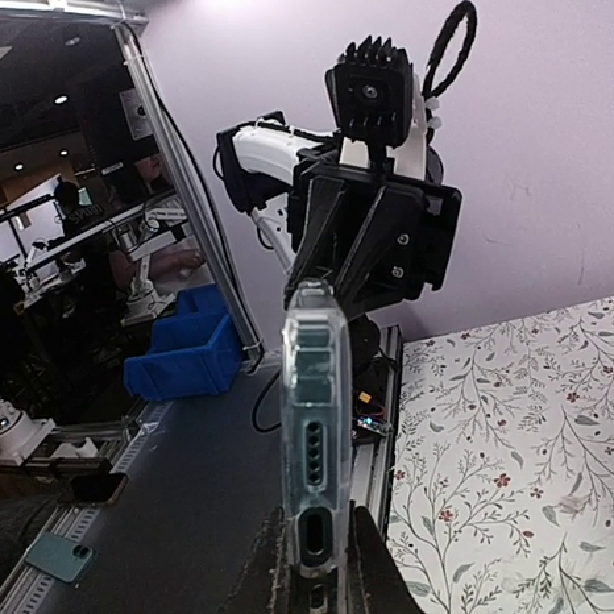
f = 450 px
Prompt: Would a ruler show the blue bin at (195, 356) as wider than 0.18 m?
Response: Yes

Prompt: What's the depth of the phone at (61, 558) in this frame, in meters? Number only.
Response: 0.523

